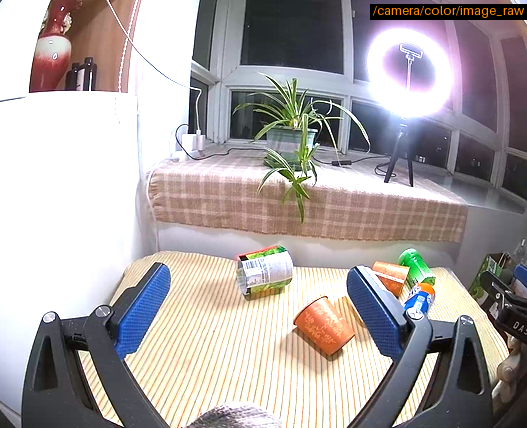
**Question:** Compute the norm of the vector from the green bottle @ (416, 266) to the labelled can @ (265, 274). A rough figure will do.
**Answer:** 0.37 m.

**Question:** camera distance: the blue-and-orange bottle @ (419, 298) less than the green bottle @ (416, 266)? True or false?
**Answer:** True.

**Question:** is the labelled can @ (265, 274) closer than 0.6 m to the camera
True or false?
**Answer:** True.

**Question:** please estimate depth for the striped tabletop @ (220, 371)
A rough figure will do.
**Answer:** 0.25 m.

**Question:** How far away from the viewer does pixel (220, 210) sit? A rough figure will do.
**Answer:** 0.51 m.

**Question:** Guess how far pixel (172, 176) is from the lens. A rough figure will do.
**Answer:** 0.49 m.

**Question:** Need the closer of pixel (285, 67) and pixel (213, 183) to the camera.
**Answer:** Pixel (213, 183).

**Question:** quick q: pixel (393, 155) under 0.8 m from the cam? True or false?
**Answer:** True.

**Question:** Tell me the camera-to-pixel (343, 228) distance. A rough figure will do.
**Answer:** 0.50 m.

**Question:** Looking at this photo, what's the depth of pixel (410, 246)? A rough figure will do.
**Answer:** 0.51 m.

